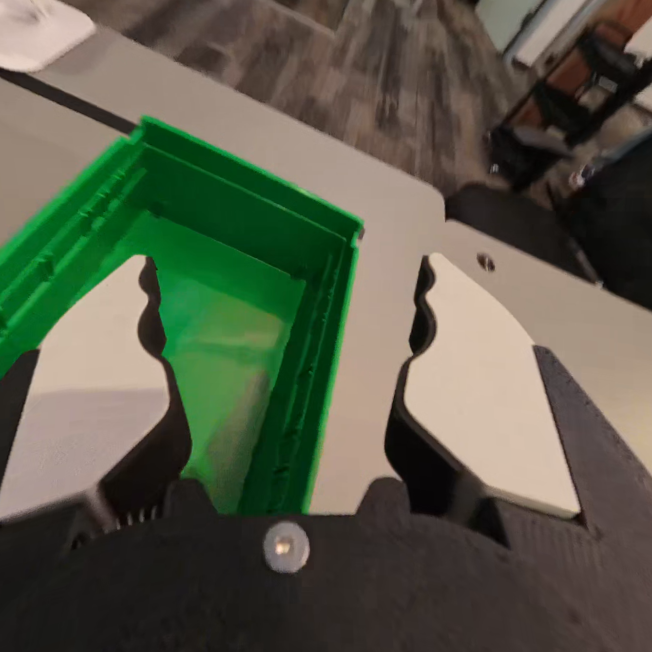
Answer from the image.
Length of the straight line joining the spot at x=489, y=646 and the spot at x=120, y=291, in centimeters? 10.0 cm.
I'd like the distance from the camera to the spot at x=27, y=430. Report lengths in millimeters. 68 mm.
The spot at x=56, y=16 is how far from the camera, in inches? 16.8 in.
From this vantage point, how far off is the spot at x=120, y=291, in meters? 0.101 m.
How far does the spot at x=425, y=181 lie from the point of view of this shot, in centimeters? 190.6 cm.
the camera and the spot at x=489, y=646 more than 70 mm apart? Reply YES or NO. NO.
